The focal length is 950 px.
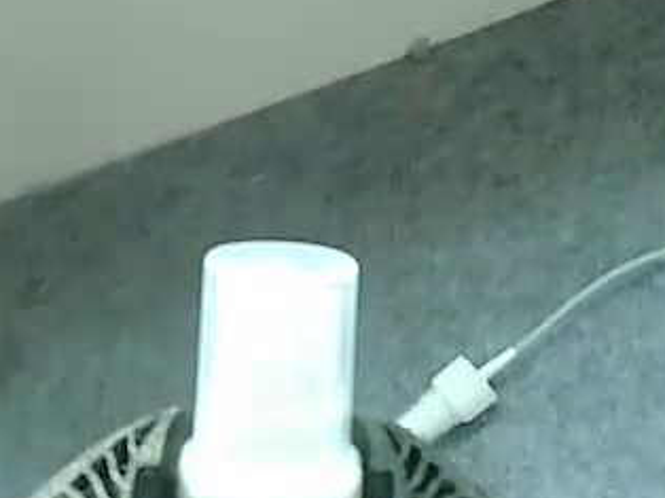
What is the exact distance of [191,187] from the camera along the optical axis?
48.9 cm

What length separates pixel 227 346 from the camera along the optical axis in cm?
9.9

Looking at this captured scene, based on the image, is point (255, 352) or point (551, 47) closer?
point (255, 352)

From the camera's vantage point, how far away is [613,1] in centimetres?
45.8

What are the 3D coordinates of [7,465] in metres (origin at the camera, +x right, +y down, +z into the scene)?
(-0.153, 0.102, 0.446)

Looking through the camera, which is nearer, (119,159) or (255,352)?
(255,352)

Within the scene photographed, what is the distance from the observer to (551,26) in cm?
46.2

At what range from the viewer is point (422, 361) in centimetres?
40.3

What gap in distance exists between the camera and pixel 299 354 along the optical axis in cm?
9.8

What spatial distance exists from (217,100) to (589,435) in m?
0.246

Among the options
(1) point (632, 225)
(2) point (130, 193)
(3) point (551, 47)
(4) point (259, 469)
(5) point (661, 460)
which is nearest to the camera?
(4) point (259, 469)

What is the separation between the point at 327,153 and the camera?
0.471 m

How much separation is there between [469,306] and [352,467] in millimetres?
311

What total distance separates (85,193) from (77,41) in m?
0.101

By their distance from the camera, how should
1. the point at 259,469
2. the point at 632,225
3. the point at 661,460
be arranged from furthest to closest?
the point at 632,225 → the point at 661,460 → the point at 259,469

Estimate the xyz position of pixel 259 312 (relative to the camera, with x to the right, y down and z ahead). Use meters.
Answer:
(-0.007, 0.007, 0.097)

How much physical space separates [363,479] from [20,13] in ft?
1.201

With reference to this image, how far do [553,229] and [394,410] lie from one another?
0.339 ft

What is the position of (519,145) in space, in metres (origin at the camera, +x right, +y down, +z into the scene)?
(0.085, -0.047, 0.437)

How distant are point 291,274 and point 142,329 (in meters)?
0.372

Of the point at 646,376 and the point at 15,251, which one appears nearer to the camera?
the point at 646,376

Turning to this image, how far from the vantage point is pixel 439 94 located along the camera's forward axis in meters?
0.465

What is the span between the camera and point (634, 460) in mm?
357
